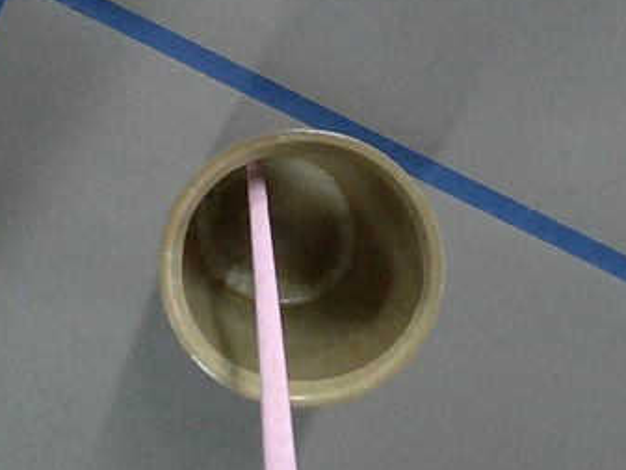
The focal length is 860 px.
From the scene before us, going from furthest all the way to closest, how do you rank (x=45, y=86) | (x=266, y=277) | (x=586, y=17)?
(x=586, y=17) > (x=45, y=86) > (x=266, y=277)

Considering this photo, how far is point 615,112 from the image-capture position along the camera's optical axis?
0.388m

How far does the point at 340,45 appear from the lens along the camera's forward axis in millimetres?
371

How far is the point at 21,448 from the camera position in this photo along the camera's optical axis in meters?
0.375

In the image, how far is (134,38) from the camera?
359mm

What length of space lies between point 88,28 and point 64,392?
16.0 cm

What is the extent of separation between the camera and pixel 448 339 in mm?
392

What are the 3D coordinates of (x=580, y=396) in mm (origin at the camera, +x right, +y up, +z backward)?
(119, -72, -402)

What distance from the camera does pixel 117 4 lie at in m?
0.357

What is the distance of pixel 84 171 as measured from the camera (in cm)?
36.4

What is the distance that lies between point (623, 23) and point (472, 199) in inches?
3.86

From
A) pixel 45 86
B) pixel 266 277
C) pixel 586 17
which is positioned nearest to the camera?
pixel 266 277

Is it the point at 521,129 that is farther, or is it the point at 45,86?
the point at 521,129

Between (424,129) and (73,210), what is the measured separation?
0.157 m

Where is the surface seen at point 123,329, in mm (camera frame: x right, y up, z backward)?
(-84, -42, -375)

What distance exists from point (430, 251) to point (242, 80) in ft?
0.450

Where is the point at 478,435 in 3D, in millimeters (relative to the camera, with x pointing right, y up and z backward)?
(74, -90, -399)

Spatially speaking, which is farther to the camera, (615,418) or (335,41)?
(615,418)

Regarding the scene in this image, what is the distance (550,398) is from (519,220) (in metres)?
0.082

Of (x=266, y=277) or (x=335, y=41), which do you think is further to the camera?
(x=335, y=41)

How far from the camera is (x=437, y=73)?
37.7 centimetres

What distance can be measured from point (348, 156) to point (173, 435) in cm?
17.5

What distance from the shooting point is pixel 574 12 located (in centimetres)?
38.1
